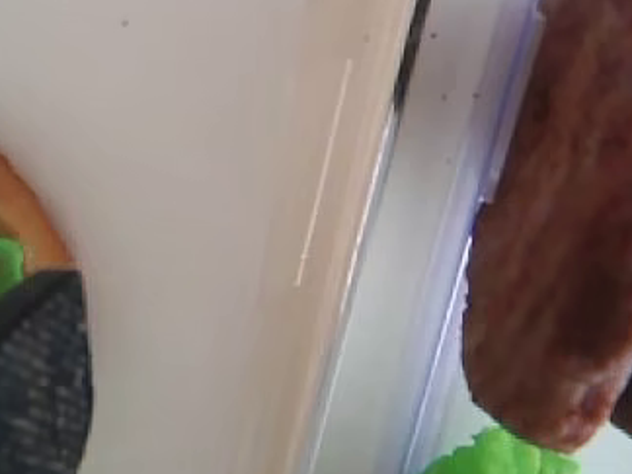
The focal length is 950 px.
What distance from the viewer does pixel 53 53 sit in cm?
21.6

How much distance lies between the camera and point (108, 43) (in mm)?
214

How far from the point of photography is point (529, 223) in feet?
0.53

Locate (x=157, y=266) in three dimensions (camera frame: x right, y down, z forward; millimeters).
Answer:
(-38, 7, 235)

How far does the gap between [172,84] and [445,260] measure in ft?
0.25

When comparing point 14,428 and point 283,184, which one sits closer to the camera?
point 14,428

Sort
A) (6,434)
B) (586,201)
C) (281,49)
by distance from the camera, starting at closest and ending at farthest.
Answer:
(6,434) < (586,201) < (281,49)

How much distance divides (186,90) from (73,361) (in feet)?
0.36

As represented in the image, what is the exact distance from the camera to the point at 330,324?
237 mm

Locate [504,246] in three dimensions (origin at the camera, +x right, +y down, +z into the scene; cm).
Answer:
(3.4, 0.2, 17.3)

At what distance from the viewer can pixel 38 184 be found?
230 millimetres

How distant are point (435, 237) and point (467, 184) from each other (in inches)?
0.60

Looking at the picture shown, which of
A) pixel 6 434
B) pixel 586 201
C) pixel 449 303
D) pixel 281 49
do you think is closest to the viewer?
pixel 6 434

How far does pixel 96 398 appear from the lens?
253 mm

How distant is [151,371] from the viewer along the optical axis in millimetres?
247

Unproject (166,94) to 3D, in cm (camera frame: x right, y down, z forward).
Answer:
(-3.4, -3.3, 21.8)

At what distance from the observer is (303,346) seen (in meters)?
0.24

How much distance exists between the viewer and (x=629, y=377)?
135mm

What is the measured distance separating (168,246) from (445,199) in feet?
0.22

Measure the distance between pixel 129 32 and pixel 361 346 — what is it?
9.5 centimetres

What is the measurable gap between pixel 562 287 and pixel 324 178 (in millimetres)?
97

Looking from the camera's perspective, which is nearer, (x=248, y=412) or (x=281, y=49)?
(x=281, y=49)
